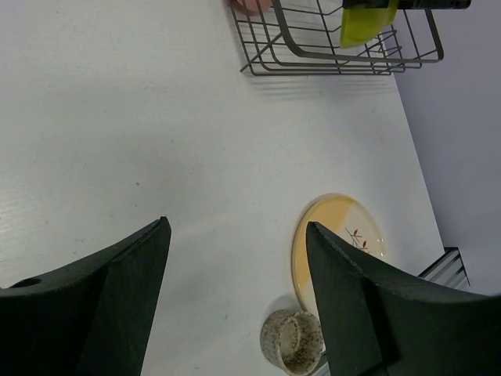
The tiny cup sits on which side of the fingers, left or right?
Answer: Right!
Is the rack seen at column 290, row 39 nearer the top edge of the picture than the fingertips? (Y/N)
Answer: Y.
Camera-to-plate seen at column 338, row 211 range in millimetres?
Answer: Close to 481 mm.
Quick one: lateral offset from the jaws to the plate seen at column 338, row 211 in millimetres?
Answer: 143 mm right to line up with the plate seen at column 338, row 211.
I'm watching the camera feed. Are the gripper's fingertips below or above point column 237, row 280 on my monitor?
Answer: The gripper's fingertips appear above point column 237, row 280 in the image.
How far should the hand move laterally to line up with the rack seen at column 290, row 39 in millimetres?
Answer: About 46 mm right, I think.
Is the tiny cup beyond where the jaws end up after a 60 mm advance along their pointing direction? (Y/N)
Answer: N
